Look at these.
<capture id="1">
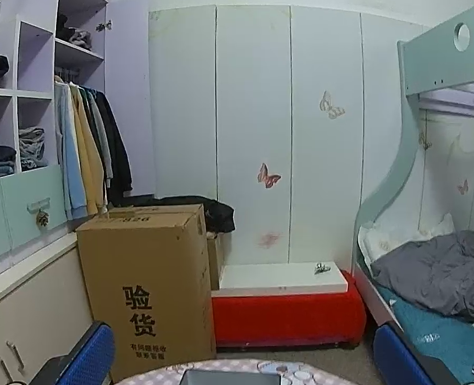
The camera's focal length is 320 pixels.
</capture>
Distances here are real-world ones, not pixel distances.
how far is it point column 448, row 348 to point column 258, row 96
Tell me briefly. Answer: Roughly 1437 millimetres in a straight line.
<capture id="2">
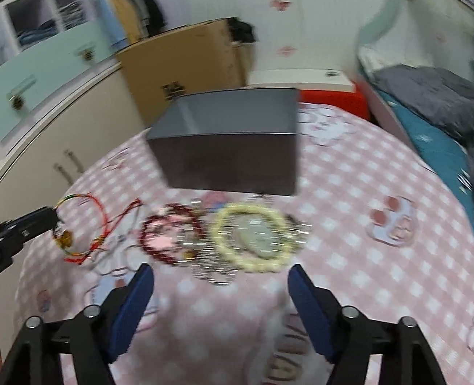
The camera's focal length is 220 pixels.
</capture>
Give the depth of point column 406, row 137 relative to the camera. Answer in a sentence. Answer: The camera is 720 millimetres from point column 406, row 137.
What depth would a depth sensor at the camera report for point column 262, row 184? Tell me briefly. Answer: Approximately 204 millimetres.
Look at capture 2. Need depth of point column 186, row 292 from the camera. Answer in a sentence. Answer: It's about 156 millimetres away.
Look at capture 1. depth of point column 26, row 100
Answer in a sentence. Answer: I'd estimate 991 millimetres.
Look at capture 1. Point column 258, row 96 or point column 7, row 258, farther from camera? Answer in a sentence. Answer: The more distant is point column 258, row 96.
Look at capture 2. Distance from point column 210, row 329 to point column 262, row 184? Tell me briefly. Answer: About 129 millimetres apart.
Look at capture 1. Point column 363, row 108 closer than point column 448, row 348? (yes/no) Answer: no
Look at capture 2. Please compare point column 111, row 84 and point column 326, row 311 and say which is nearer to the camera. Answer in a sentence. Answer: Point column 326, row 311 is nearer the lens.
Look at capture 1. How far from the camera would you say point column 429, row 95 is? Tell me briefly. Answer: Looks like 1529 millimetres.
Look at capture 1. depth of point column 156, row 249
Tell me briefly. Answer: Around 1052 millimetres.
